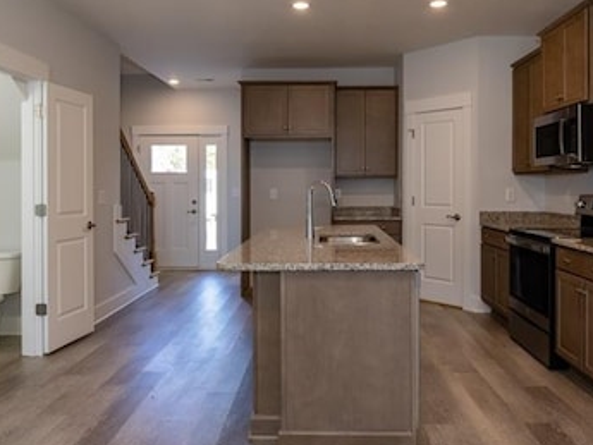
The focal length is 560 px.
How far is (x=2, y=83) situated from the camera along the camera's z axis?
4681mm

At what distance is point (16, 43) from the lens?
3741 millimetres

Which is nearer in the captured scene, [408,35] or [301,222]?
[408,35]

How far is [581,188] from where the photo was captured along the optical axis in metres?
4.50

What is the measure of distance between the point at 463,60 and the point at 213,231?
4.34 meters

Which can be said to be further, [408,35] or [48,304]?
[408,35]

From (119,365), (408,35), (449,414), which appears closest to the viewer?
(449,414)

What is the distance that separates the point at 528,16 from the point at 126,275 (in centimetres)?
455

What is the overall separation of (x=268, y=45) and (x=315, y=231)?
2.38 meters

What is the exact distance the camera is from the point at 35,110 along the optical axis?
13.4ft

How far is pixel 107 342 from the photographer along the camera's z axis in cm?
453

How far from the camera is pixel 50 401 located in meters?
3.34

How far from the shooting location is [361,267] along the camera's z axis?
2.45 metres

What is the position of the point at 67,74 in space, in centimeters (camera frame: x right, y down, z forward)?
(-183, -119, 447)

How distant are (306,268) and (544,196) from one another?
3.57m

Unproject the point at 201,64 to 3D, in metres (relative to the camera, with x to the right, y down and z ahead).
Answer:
(-1.08, -1.82, 6.33)

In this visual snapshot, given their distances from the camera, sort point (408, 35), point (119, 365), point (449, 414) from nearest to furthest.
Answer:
1. point (449, 414)
2. point (119, 365)
3. point (408, 35)

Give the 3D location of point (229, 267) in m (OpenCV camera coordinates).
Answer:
(-0.29, 0.19, 2.47)

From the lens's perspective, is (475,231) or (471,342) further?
(475,231)

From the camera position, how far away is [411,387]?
103 inches

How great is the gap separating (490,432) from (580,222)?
2101mm

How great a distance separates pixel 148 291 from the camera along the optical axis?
21.4 ft

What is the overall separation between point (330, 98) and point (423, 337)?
288 centimetres
